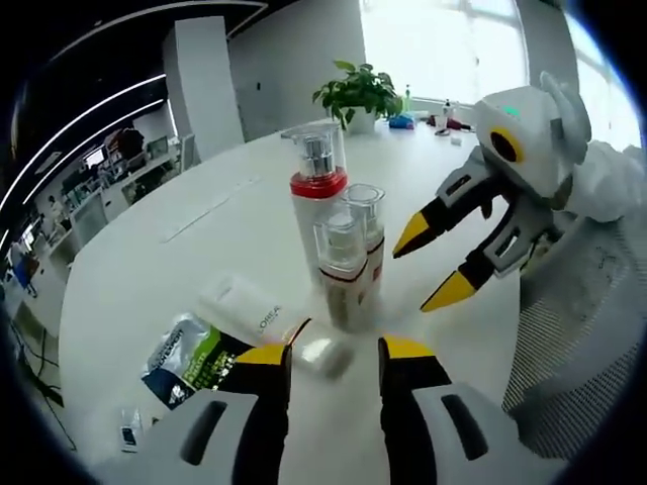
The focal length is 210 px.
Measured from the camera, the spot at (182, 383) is 6 in away.
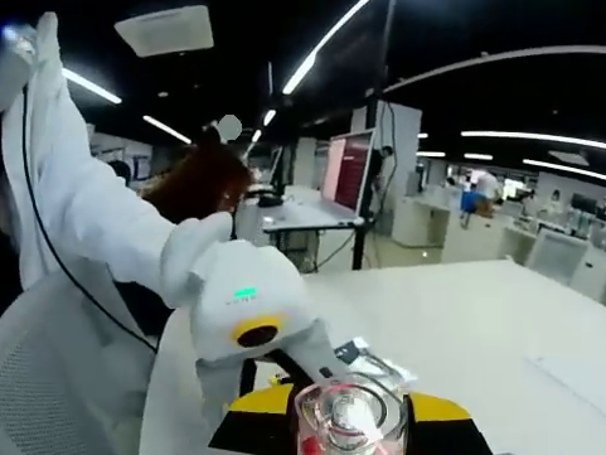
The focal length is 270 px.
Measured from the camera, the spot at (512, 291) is 23 in away.
